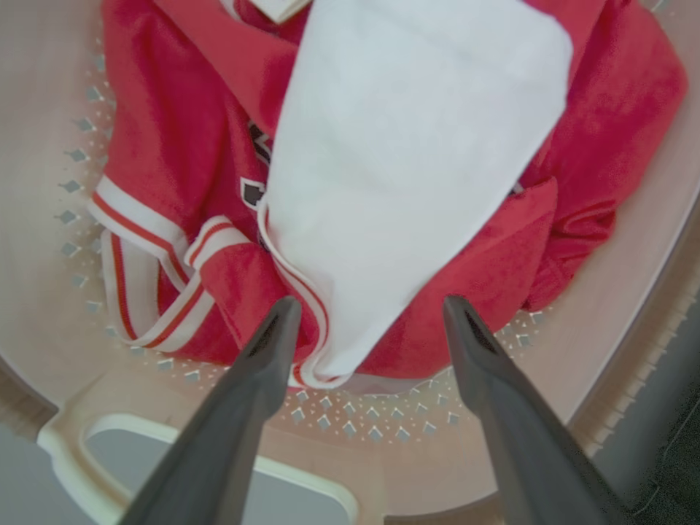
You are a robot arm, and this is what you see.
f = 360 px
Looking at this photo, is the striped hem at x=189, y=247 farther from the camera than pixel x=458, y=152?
Yes

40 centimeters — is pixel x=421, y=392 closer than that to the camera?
Yes

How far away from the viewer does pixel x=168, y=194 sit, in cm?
15.1

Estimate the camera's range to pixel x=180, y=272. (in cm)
16.5

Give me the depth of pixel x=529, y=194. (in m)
0.126

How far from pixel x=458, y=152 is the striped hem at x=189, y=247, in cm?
12.0

